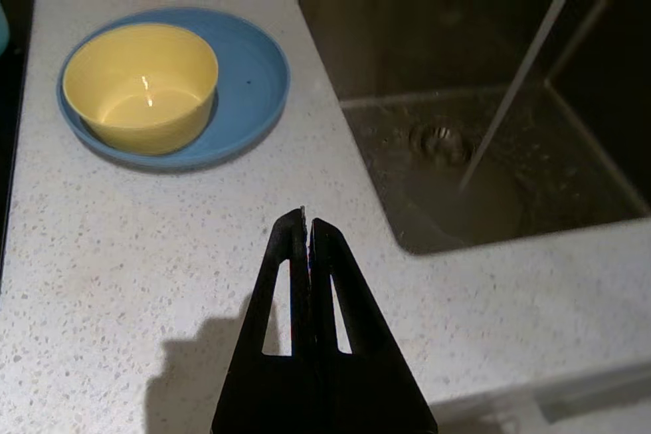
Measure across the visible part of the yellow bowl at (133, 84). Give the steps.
Real span ~ 12.2 cm
Endpoints: (65, 70), (212, 101)
Span in pixels = sqrt((212 - 65)**2 + (101 - 70)**2) = 150 px
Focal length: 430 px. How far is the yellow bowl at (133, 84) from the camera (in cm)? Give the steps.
Depth = focal length * real span / span in pixels = 430 * 12.2 / 150 = 35.0 cm
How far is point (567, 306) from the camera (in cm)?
29.6
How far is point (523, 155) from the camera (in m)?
0.646
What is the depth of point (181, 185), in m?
0.335
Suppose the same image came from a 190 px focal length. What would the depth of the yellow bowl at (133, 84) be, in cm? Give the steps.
Depth = focal length * real span / span in pixels = 190 * 12.2 / 150 = 15.5 cm
